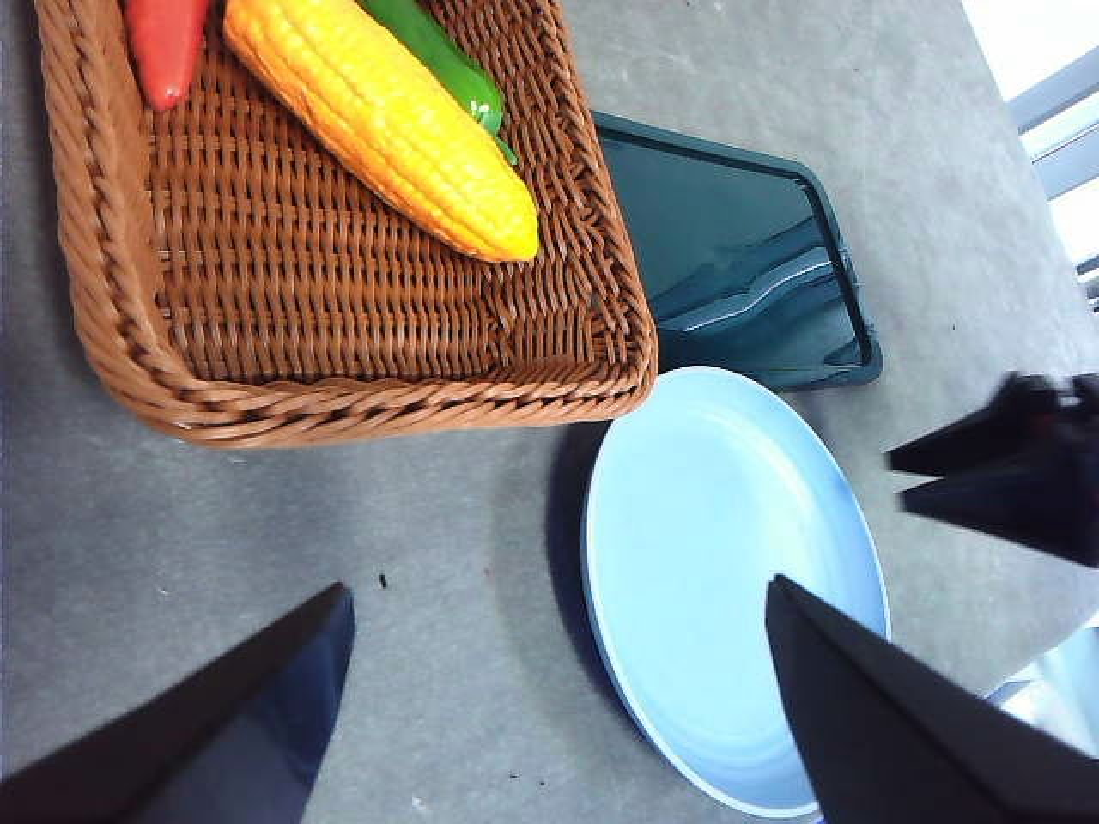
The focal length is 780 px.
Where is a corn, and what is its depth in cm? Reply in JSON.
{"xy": [380, 115], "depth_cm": 27.8}
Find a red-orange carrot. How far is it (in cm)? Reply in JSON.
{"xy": [167, 42], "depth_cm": 25.9}
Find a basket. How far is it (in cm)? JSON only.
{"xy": [344, 392], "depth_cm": 22.0}
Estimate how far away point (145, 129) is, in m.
0.263
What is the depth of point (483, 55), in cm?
35.9
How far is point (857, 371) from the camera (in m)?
0.514
